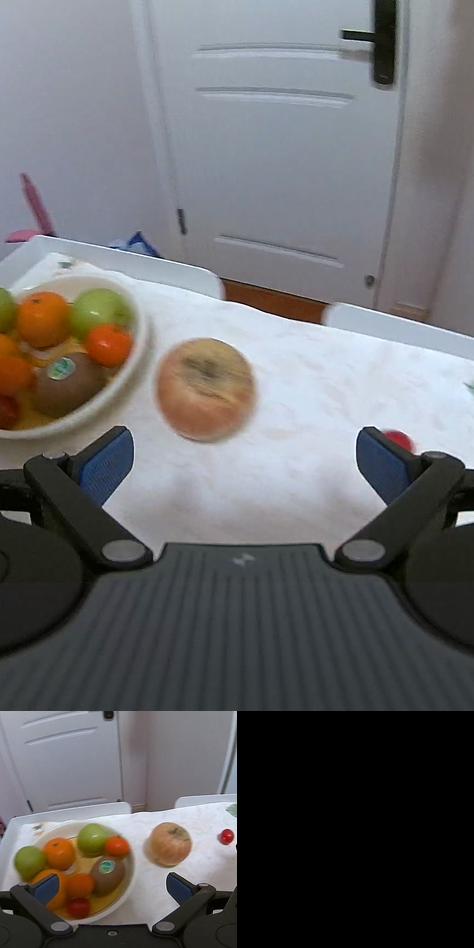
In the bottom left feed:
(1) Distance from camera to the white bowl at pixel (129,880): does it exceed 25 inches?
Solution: No.
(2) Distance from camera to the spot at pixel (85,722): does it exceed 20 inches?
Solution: Yes.
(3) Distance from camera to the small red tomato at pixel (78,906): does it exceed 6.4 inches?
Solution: Yes.
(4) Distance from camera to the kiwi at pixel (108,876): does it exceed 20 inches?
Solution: No.
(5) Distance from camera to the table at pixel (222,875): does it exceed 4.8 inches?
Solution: Yes.
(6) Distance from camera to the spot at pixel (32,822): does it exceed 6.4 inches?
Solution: Yes.
